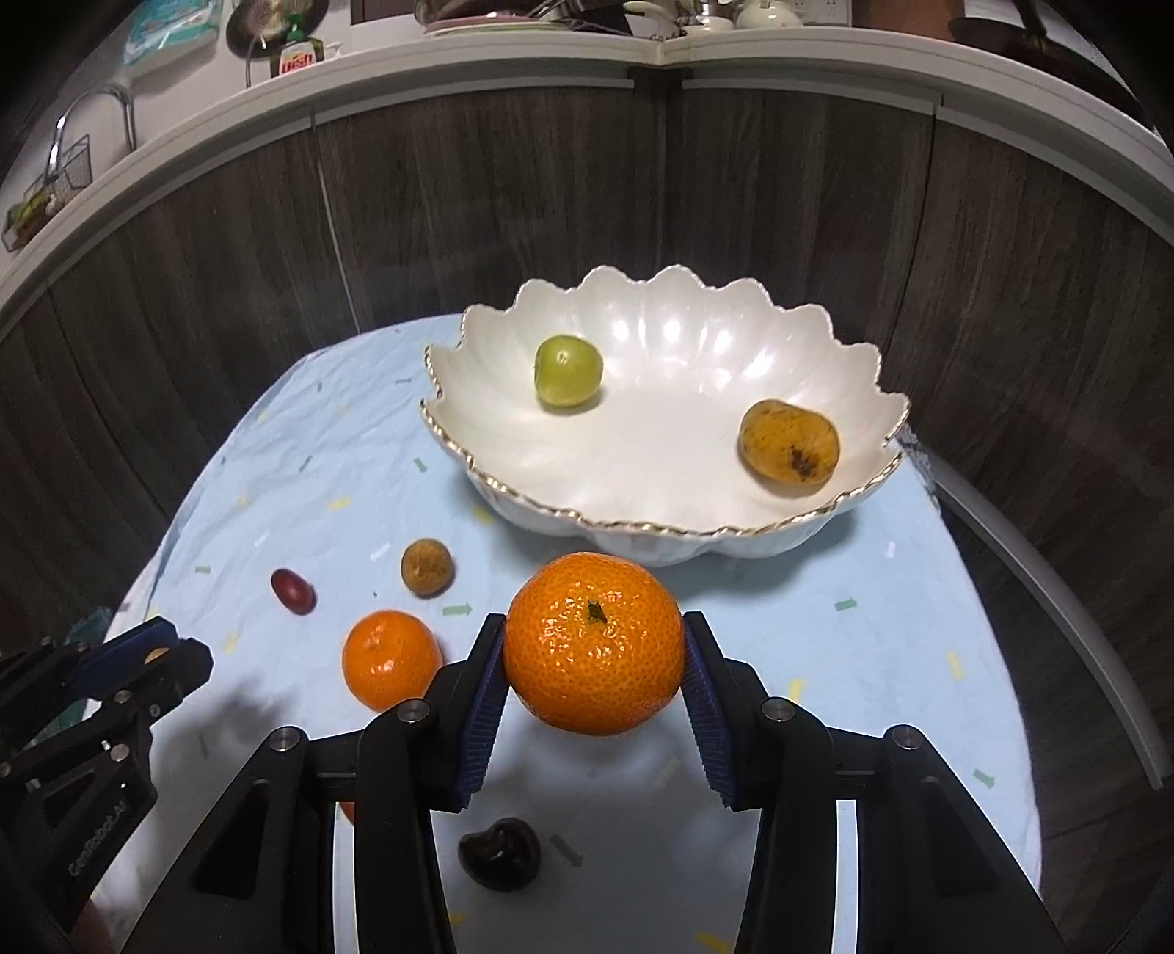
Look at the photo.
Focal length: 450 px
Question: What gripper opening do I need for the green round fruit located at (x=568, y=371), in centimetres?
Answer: 4.4

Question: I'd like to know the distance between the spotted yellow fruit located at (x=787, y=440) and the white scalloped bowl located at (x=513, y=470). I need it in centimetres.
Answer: 15.3

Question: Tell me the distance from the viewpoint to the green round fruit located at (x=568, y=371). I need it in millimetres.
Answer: 279

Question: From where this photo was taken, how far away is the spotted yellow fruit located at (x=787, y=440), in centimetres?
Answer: 22.2

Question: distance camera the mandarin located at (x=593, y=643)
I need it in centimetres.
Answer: 9.3

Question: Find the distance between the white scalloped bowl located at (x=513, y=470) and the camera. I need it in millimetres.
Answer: 257

